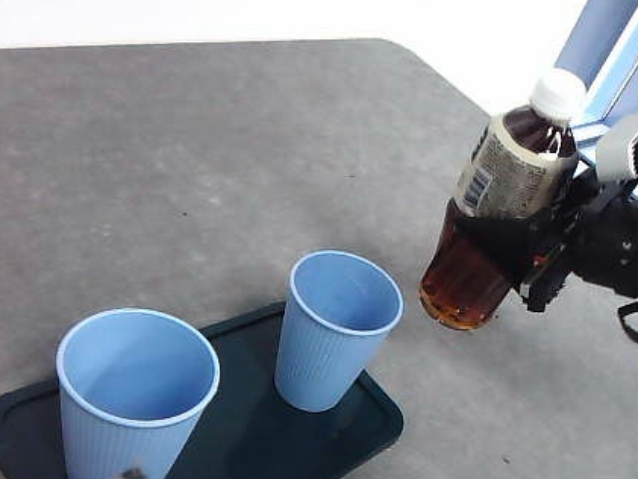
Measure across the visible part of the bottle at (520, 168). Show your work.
Real span ≈ 21.7 cm
Endpoints: (442, 323), (569, 74)
Apparent span = √((569 - 442)² + (323 - 74)²) = 280 px
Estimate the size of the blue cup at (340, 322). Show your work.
Real span ≈ 12.3 cm
Endpoints: (326, 409), (352, 255)
Apparent span = √((352 - 326)² + (409 - 255)²) = 156 px
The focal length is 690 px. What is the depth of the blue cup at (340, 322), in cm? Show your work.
Distance from the camera = focal length × real span / apparent span = 690 × 12.3 / 156 = 54.4 cm
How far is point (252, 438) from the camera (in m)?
0.50
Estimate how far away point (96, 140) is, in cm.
67.2
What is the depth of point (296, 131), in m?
0.83
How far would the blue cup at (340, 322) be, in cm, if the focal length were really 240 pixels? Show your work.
Distance from the camera = focal length × real span / apparent span = 240 × 12.3 / 156 = 18.9 cm
